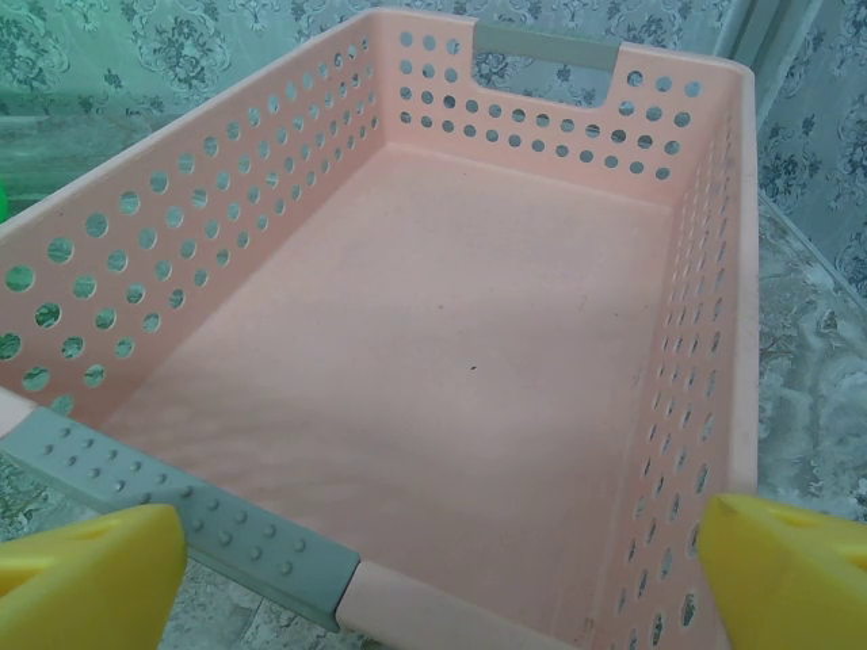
Input: Side offset from my fingertips to the pink basket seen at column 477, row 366? Answer in a sentence.
Output: It comes to 1.7 centimeters to the right.
Input: How far does the pink basket lie from the point of view of this shot? Tell me briefly.
Output: 22.5 centimeters from the camera.
